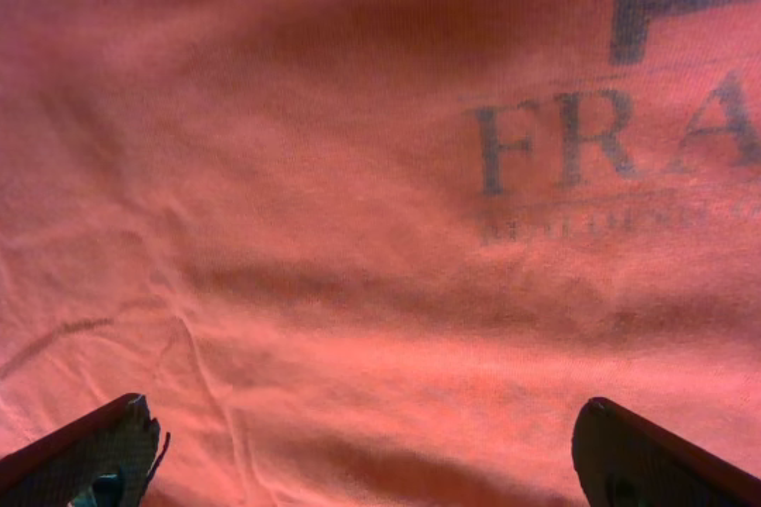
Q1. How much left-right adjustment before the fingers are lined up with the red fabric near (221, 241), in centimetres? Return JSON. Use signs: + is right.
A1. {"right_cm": -4.3}

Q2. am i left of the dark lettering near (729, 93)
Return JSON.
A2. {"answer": true}

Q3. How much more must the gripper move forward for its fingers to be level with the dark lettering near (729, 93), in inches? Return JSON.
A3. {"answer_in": 1.4}

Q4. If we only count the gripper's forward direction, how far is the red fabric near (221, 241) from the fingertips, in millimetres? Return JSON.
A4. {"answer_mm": 54}

